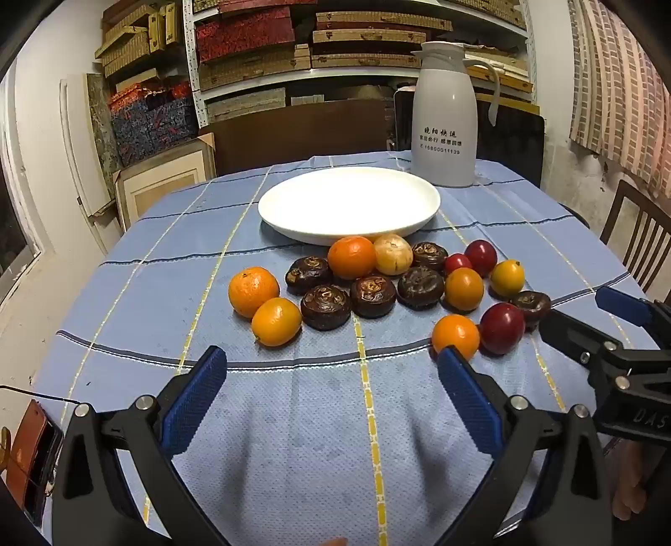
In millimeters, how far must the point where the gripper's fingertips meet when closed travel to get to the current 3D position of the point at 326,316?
74

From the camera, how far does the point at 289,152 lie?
3.641 feet

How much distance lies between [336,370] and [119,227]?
1553 mm

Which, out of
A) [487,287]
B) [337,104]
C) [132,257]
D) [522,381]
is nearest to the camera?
[522,381]

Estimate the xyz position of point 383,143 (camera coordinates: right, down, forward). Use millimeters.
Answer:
(251, -652, 1125)

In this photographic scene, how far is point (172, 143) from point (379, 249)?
139.5 cm

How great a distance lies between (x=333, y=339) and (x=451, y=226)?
240 mm

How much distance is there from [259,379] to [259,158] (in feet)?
3.796

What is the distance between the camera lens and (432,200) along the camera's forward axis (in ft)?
1.088

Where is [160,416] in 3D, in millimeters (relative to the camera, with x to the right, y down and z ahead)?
(-54, 44, 59)

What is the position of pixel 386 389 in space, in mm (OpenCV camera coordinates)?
(38, 79, 166)

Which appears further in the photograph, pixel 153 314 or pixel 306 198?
pixel 306 198

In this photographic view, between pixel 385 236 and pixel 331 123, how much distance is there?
104.6 cm

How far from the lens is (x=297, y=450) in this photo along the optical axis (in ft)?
0.446

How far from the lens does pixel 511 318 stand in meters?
0.160

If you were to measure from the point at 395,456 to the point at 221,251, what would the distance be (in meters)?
0.309

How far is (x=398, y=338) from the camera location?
19.9 cm

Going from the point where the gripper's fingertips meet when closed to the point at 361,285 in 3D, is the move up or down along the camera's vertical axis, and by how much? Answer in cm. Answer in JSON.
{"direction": "up", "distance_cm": 2.7}

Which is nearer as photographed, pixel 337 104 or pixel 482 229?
pixel 482 229

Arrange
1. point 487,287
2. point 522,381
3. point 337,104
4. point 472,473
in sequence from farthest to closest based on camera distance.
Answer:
point 337,104 → point 487,287 → point 522,381 → point 472,473

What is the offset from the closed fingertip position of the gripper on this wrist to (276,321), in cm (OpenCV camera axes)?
(-4.2, -0.1, 5.9)

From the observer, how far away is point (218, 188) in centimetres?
54.5

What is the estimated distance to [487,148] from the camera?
110.9 cm

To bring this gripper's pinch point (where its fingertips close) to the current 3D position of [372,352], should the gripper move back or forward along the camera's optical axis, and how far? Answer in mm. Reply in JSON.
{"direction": "forward", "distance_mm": 61}

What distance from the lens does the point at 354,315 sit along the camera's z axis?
8.79 inches

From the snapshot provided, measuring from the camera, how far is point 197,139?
979mm
